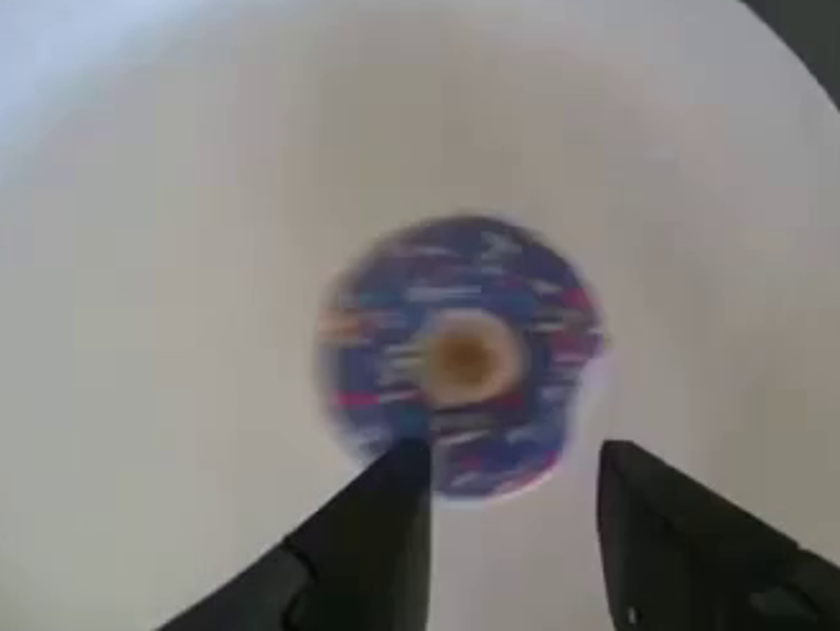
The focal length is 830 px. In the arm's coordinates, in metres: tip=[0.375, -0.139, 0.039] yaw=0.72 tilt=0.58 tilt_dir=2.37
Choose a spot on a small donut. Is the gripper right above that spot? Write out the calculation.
Small donut: pixel (462, 360)
Where the gripper would land: (511, 508)
Offset right in the picture ~ -0.009 m
Offset up in the picture ~ 0.026 m
Picture right, in the arm's axes = (cos(yaw), sin(yaw)) = (cos(0.72), sin(0.72)) = (0.752, 0.659)
Picture up, in the arm's axes = (-sin(yaw), cos(yaw)) = (-0.659, 0.752)
Move = offset right * picture right + offset up * picture up = -0.009 * (0.752, 0.659) + 0.026 * (-0.659, 0.752) = (-0.024, 0.014) m
New position = tip + move = (0.375, -0.139) + (-0.024, 0.014) = (0.351, -0.125) m
Distance to move = sqrt((-0.024)**2 + 0.014**2) = 0.028 m
Lined up (within 0.02 m)? 0.028 >= 0.02, so no
